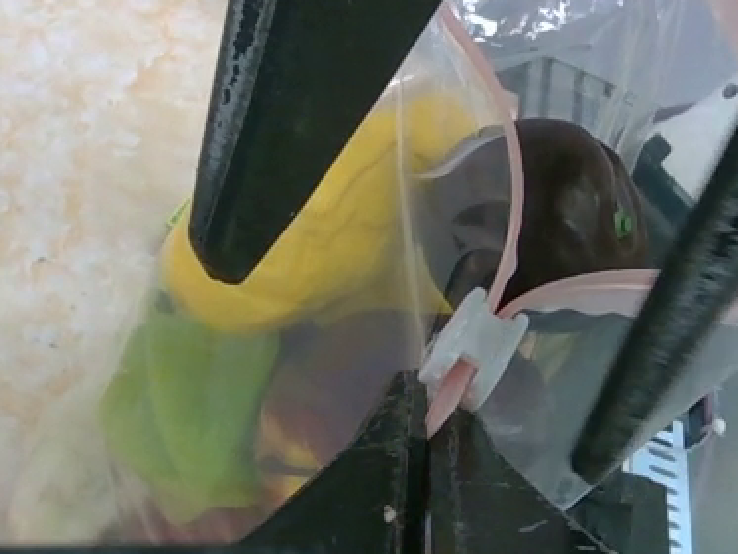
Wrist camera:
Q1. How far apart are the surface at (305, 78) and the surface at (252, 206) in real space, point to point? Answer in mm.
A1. 17 mm.

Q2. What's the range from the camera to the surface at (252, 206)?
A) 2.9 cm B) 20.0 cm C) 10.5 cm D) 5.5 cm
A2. C)

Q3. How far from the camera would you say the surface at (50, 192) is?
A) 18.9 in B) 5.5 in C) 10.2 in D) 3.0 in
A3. A)

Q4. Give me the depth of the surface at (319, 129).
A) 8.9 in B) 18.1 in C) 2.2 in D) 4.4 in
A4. D)

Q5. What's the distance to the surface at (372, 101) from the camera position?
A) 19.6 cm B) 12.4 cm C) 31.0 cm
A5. B)

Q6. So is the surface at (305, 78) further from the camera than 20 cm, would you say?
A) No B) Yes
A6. A)

